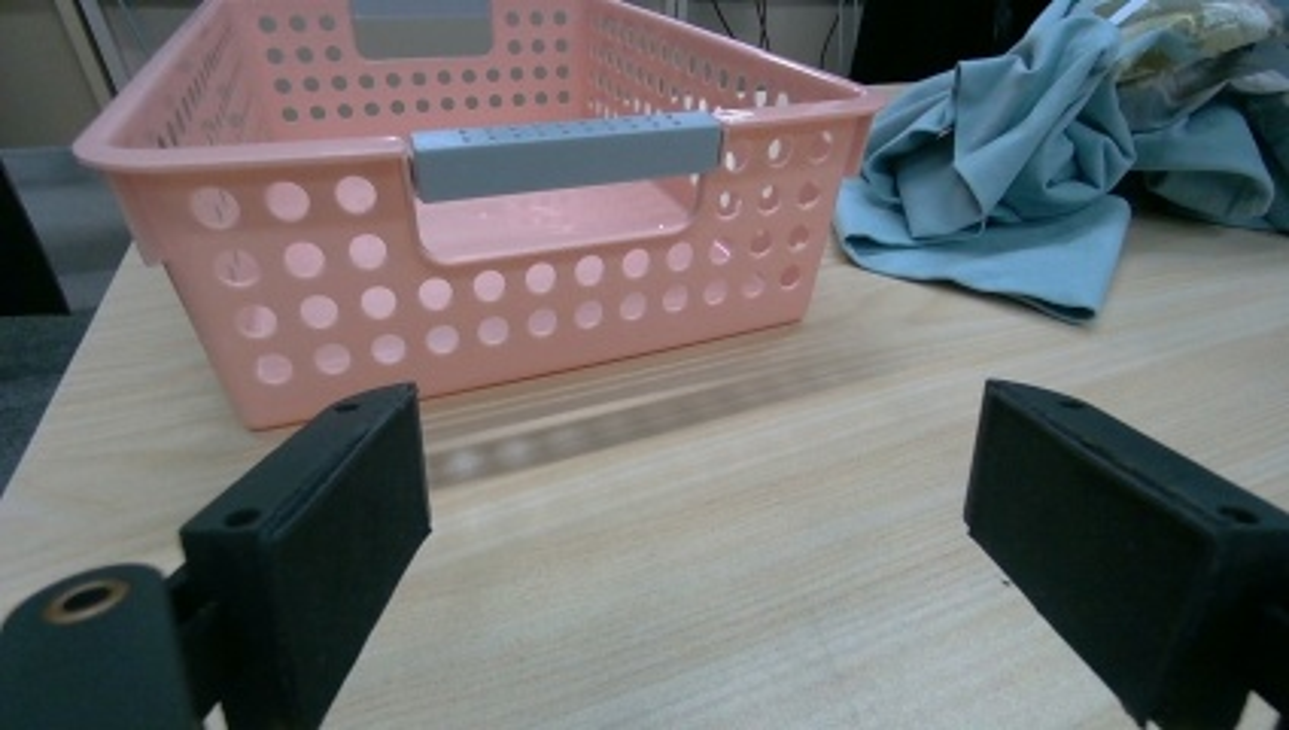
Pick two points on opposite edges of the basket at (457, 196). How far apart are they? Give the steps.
True size ≈ 19.1 cm
Edges: (129, 214), (828, 214)
Size in the image = 828 − 129 = 699 px
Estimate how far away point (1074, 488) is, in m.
0.077
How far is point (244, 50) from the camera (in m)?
0.353
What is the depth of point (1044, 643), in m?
0.145
